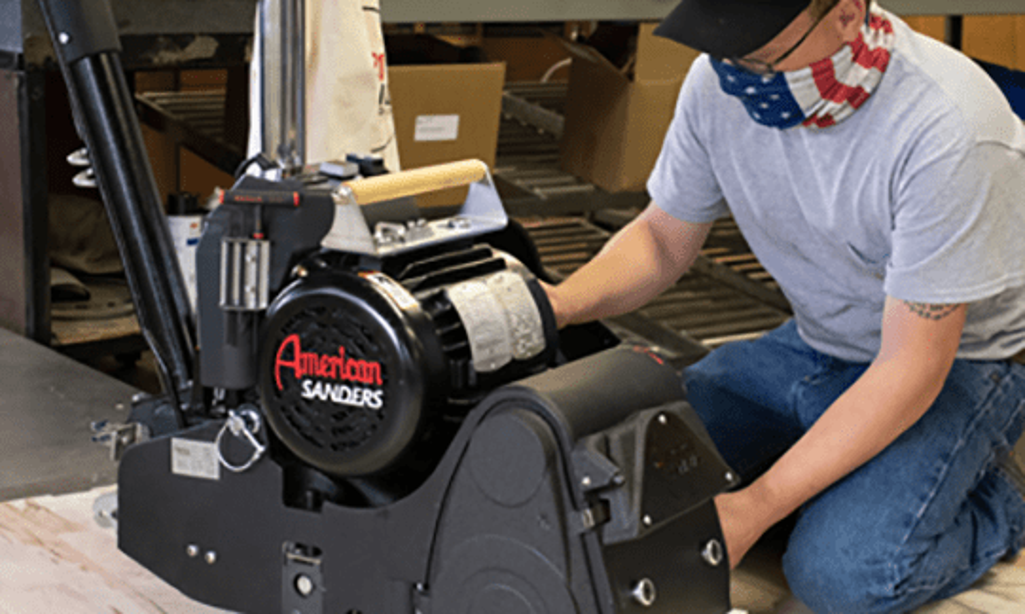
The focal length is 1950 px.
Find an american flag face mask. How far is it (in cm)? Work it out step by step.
Pixel: (815, 82)
Opposite edges: (745, 107), (889, 57)
Apparent size = sqrt((889 - 745)^2 + (107 - 57)^2) = 152 px
Actual size: about 16.5 cm
Distance = focal length * actual size / apparent size = 1950 * 16.5 / 152 = 211.7 cm
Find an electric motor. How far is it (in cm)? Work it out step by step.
Pixel: (395, 351)
Opposite edges: (266, 404), (542, 290)
Apparent size = sqrt((542 - 266)^2 + (404 - 290)^2) = 299 px
Actual size: about 29.3 cm
Distance = focal length * actual size / apparent size = 1950 * 29.3 / 299 = 191.1 cm
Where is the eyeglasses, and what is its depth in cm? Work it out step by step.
Pixel: (779, 59)
Opposite edges: (734, 65), (828, 12)
Apparent size = sqrt((828 - 734)^2 + (65 - 12)^2) = 108 px
Actual size: about 11.6 cm
Distance = focal length * actual size / apparent size = 1950 * 11.6 / 108 = 209.4 cm
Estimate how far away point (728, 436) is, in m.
2.454
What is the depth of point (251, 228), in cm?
197.5
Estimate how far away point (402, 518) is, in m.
1.920
